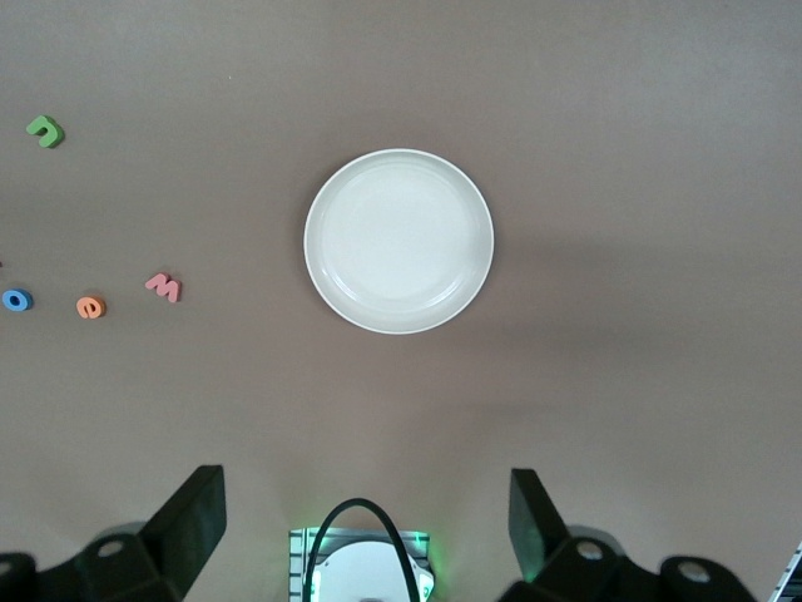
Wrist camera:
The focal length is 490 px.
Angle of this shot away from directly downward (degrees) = 21 degrees
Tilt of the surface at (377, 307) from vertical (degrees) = 70 degrees
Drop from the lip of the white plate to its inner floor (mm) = 17 mm
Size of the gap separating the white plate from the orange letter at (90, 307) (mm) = 235 mm
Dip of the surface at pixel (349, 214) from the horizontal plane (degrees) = 4 degrees
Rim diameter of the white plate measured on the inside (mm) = 188 mm
